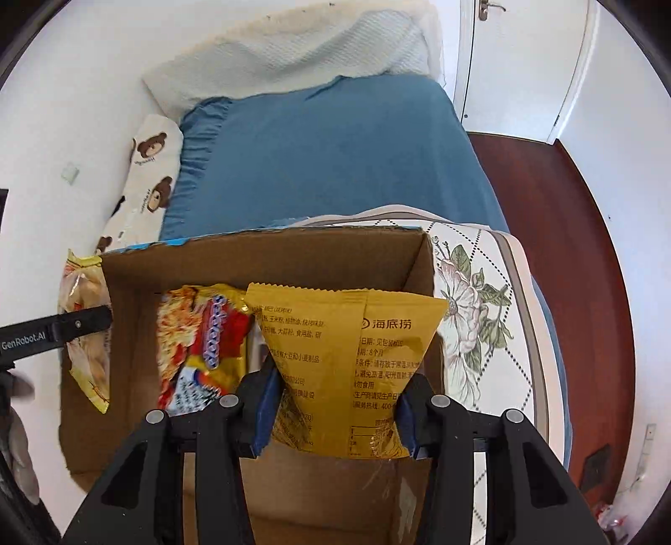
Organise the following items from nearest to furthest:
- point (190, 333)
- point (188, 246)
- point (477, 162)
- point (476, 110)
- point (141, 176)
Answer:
1. point (188, 246)
2. point (190, 333)
3. point (477, 162)
4. point (141, 176)
5. point (476, 110)

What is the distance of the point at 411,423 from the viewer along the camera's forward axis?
0.240ft

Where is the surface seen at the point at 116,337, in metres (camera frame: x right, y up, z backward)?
(-0.263, -0.064, -0.226)

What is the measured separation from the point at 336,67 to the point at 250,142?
56.6 cm

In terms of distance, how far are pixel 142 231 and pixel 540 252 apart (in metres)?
1.814

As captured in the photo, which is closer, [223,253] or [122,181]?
[223,253]

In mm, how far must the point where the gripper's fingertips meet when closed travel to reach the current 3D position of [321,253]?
72

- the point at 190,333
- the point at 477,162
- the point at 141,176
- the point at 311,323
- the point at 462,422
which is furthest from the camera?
the point at 141,176

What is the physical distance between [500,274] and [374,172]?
1.983 feet

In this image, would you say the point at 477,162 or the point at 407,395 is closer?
the point at 407,395

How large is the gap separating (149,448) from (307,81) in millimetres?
1385

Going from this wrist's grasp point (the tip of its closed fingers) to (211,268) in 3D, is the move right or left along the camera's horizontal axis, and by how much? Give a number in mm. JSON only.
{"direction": "left", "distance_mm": 102}

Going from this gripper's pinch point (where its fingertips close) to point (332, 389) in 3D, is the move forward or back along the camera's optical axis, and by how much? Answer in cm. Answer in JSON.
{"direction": "back", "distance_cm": 4.0}

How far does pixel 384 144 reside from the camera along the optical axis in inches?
30.51

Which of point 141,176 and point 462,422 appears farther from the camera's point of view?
point 141,176

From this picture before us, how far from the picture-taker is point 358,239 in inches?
6.24

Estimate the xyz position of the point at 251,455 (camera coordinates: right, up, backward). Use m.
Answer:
(-0.025, -0.050, -0.062)

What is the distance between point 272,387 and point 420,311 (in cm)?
5.8

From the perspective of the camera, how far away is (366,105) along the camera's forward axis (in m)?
0.857

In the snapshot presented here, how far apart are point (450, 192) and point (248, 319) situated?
68.0cm

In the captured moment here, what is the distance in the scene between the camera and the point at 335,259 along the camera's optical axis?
0.176 meters

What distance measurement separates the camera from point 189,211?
0.852 meters

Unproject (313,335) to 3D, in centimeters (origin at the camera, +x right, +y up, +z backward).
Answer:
(-0.8, -1.7, -8.7)

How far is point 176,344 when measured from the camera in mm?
208

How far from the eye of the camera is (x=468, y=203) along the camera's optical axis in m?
0.647

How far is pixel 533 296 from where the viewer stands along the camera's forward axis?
23.5cm

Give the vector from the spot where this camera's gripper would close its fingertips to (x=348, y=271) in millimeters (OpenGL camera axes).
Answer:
(8, 46, -57)
